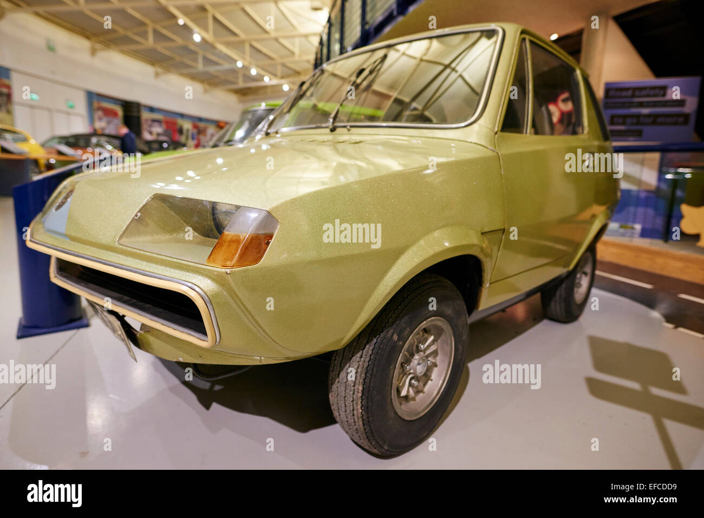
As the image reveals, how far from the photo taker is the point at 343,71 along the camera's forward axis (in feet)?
8.46

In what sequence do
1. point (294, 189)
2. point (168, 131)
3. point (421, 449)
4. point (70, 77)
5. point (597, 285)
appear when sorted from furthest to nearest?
point (168, 131) > point (70, 77) > point (597, 285) > point (421, 449) > point (294, 189)

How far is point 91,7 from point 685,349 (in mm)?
16385

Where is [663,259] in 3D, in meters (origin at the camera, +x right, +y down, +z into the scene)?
(3.66, 0.01, 4.65)

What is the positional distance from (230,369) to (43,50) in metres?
17.7

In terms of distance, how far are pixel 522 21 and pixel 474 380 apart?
5.82 meters

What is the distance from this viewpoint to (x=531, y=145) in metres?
2.04

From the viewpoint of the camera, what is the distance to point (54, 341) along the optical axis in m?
2.61

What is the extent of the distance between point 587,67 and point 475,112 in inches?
223

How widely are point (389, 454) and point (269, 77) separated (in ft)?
77.4

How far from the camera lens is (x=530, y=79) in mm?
2168

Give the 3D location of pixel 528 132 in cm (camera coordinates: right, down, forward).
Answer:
(94, -67, 211)

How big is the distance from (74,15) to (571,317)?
58.8 ft

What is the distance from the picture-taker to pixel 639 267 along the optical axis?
4977 mm

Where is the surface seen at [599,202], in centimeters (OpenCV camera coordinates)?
(174, -40, 278)

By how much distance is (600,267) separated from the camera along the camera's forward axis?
5168 millimetres

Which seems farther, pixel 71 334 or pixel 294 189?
pixel 71 334

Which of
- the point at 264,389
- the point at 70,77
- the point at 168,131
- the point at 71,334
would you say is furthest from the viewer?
the point at 168,131

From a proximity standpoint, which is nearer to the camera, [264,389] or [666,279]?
[264,389]

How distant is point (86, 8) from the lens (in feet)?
40.6

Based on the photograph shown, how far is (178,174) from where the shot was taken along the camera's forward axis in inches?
56.6

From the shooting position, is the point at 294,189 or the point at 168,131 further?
the point at 168,131
